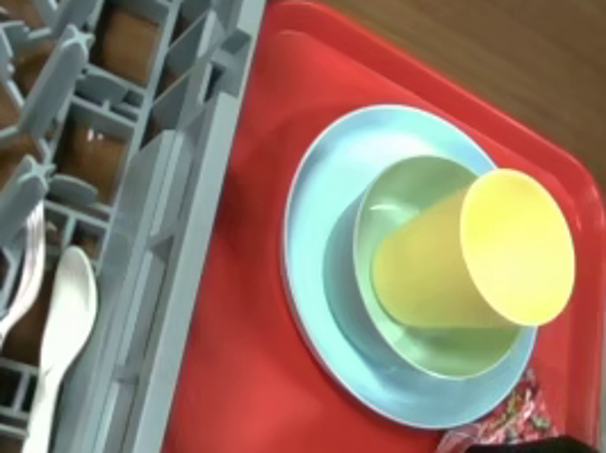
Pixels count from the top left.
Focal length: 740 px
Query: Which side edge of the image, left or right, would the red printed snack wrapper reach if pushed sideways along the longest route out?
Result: Left
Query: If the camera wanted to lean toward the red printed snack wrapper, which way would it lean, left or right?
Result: Right
